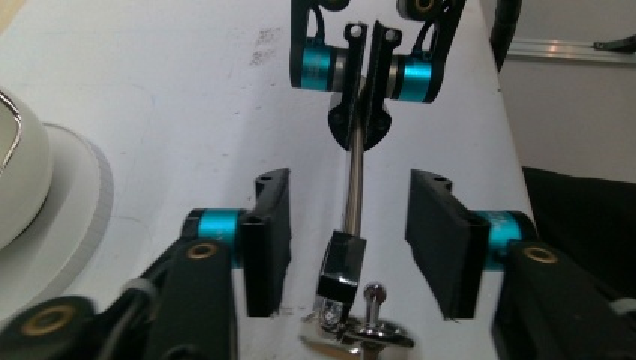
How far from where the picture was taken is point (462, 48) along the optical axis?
0.966ft

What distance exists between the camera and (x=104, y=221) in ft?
0.784

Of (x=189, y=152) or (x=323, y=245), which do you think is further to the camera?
(x=189, y=152)

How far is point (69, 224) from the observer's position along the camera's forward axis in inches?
8.99

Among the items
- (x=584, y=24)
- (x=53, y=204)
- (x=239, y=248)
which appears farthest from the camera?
(x=584, y=24)

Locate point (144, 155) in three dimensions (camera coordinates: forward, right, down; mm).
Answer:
(266, -142, -20)

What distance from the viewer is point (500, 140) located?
0.822 ft

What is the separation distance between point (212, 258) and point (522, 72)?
0.754 metres

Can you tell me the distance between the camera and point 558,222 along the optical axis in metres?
0.326

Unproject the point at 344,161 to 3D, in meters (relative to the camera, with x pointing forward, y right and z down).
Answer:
(0.252, 0.020, -0.015)

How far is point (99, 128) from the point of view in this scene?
282mm

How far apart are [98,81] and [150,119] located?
0.079 meters

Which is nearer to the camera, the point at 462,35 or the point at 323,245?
the point at 323,245

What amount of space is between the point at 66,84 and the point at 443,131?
34.7cm

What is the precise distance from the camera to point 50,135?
26.5cm

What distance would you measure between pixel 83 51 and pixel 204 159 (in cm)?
19.8

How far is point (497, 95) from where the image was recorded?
26.8cm
